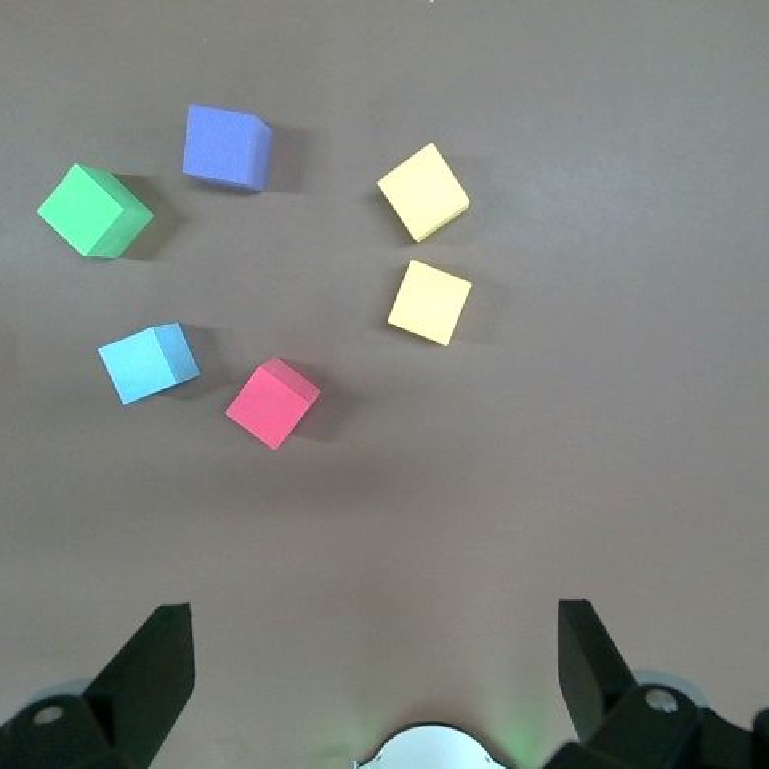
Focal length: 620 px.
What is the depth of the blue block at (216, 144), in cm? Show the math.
Actual span ≈ 7.4 cm
Opposite edges: (186, 139), (268, 155)
Apparent span = √((268 - 186)² + (155 - 139)²) = 84 px
Depth = focal length · actual span / apparent span = 620 · 7.4 / 84 = 54.6 cm
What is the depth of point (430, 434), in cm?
65.5
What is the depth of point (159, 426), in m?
0.67
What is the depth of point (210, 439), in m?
0.67
